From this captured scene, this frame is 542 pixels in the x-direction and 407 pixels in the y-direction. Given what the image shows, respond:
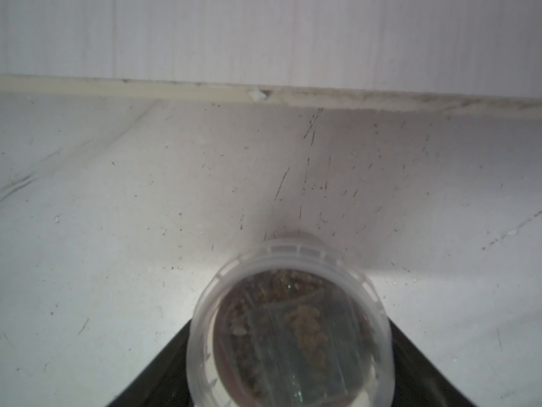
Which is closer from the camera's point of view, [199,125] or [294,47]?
[294,47]

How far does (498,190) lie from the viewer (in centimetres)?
12.1

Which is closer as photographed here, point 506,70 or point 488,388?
point 506,70

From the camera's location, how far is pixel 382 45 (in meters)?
0.06

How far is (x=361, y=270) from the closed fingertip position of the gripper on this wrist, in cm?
6.2

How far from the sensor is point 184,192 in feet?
0.47

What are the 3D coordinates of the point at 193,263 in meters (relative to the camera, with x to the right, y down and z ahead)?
(-0.048, 0.034, 0.147)

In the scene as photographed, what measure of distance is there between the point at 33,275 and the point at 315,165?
19.4cm

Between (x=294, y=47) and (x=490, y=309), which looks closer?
(x=294, y=47)

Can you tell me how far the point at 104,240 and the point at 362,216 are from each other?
161 mm

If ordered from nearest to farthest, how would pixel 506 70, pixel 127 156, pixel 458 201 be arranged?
pixel 506 70 → pixel 458 201 → pixel 127 156

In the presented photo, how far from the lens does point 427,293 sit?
131 millimetres

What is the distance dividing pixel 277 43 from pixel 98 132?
0.433 ft

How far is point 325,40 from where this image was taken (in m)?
0.07

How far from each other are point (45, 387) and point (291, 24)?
251 millimetres

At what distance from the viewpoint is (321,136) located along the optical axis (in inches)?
5.11

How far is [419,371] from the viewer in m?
0.06

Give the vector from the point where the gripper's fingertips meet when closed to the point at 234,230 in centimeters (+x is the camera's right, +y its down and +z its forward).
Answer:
(-2.9, -3.4, 4.6)

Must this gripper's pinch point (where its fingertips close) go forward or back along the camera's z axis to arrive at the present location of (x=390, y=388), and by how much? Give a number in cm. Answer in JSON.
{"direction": "back", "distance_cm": 2.9}

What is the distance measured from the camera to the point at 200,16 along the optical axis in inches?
2.71

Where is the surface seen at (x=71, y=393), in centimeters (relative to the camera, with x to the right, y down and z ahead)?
(-13.3, 11.9, 16.6)

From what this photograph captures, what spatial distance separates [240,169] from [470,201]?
135 millimetres

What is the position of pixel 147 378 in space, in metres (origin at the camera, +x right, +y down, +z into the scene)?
(-0.036, 0.048, 0.071)

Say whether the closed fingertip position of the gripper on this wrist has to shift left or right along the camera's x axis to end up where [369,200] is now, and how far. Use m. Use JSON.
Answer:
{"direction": "right", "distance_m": 0.050}

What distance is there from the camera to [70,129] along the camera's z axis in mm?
147

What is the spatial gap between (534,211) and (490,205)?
0.03m

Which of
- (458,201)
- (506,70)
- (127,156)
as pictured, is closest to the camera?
(506,70)
